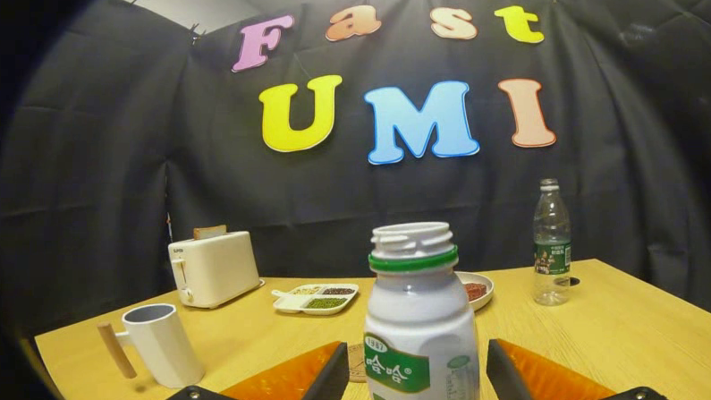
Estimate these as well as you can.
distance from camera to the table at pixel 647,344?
The depth at the table at pixel 647,344 is 161 millimeters.

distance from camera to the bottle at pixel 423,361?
The depth at the bottle at pixel 423,361 is 97 millimeters.

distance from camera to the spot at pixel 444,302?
The depth at the spot at pixel 444,302 is 104 millimeters.

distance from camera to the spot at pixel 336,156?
The depth at the spot at pixel 336,156 is 966 millimeters.

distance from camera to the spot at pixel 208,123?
The depth at the spot at pixel 208,123 is 1153 millimeters.

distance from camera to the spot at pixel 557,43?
The depth at the spot at pixel 557,43 is 766 millimeters.

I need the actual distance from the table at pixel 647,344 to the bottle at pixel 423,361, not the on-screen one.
The distance from the table at pixel 647,344 to the bottle at pixel 423,361 is 320 millimeters.

